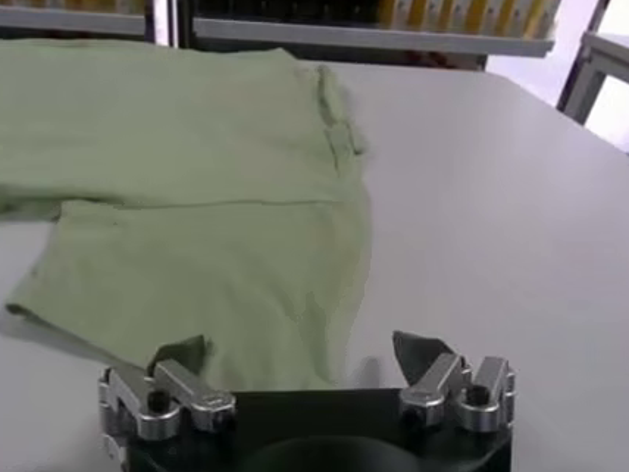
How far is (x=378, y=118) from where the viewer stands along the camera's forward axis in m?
0.501

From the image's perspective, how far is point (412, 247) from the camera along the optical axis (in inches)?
12.71

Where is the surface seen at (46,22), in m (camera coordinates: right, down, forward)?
(-0.575, -0.456, 1.014)

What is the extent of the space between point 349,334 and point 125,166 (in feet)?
0.708

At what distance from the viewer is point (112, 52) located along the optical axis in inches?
22.50

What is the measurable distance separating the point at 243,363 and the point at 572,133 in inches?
18.41

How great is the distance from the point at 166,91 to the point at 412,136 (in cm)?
25.0

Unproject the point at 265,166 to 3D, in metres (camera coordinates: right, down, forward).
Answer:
(-0.039, -0.054, 0.383)

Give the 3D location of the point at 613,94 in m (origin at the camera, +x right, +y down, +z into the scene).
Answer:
(1.266, -0.598, 2.123)

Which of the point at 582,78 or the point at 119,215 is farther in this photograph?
the point at 582,78

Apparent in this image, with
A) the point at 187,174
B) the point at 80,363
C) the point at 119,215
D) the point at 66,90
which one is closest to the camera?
the point at 80,363

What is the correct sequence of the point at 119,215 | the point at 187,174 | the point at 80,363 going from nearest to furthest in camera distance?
the point at 80,363, the point at 119,215, the point at 187,174

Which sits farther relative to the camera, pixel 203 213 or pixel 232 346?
pixel 203 213

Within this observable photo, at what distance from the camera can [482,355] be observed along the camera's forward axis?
0.252 m

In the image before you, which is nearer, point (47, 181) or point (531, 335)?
point (531, 335)

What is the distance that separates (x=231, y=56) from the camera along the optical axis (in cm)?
61.0

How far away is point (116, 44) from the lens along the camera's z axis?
592 mm

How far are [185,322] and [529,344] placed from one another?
7.05 inches

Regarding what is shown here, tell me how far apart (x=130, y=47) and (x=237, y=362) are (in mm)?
507

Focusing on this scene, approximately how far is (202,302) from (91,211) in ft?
0.367

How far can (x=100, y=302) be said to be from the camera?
23.6 centimetres

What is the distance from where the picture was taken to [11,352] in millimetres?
211

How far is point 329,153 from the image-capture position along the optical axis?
41.5cm
